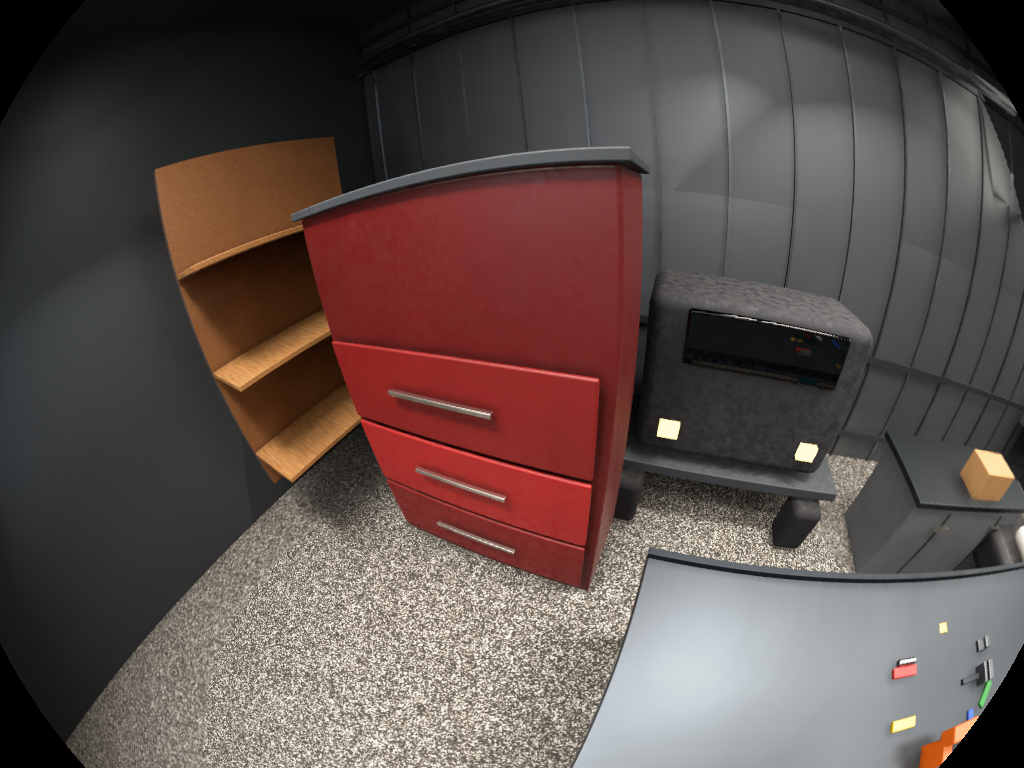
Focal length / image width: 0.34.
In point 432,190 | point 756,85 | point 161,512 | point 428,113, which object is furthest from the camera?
point 428,113

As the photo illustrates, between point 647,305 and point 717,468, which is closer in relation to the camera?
point 717,468

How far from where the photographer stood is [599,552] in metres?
1.784

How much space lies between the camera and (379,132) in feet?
8.419

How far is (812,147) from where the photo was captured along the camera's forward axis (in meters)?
1.294

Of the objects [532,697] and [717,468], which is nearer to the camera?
[532,697]

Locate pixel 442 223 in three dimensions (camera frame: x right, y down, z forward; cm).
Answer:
(-21.5, -49.6, 97.7)

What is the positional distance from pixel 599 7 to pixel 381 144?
232.3 centimetres

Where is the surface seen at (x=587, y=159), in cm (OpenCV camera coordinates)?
(17.9, -53.2, 68.8)

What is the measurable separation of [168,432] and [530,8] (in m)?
4.099

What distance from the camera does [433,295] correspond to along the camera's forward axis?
114.0 cm

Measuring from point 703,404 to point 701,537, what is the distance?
101.0 centimetres

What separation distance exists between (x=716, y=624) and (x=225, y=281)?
109.00 inches

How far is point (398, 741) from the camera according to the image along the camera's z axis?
1019 mm

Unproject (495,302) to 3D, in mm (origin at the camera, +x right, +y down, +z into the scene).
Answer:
(-51, -252, 1050)

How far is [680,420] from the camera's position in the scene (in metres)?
1.794

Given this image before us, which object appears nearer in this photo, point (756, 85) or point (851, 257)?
point (756, 85)

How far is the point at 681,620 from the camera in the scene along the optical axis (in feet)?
2.846

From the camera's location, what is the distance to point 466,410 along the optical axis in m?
1.254

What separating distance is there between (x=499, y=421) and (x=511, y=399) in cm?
12.6

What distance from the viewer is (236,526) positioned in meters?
2.123

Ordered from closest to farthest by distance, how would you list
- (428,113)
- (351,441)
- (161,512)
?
(161,512) → (428,113) → (351,441)

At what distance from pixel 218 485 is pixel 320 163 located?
8.384 ft
